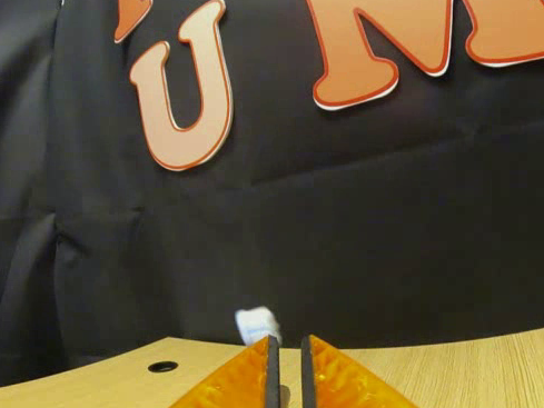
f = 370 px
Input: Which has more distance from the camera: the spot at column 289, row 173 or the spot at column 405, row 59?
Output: spot at column 289, row 173
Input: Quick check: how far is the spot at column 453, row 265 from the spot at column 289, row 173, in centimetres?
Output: 26.8
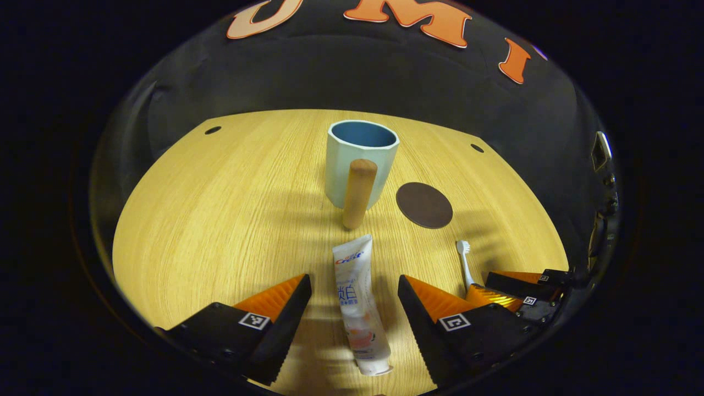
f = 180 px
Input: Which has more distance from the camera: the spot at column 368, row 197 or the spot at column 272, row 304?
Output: spot at column 368, row 197
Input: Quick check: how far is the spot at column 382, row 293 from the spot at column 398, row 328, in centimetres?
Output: 5.1
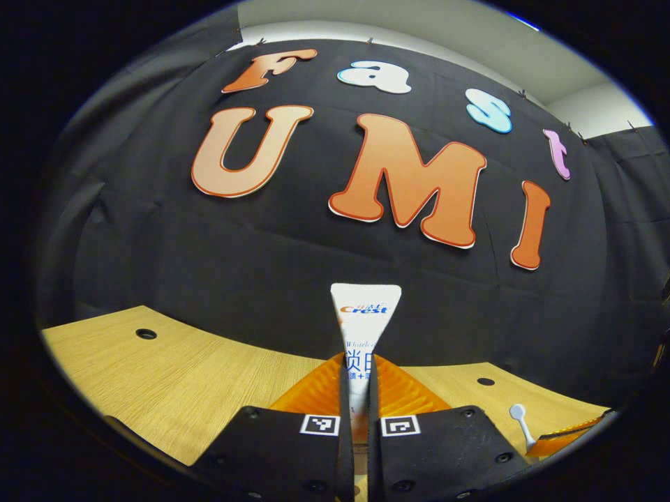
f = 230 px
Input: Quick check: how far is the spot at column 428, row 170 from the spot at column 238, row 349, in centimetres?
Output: 69.2
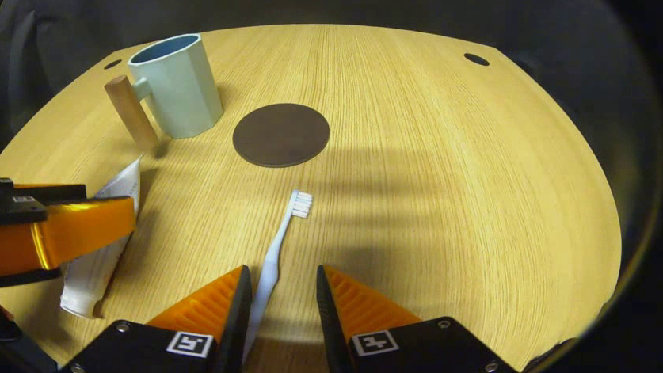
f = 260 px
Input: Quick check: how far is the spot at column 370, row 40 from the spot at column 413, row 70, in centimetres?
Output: 13.0
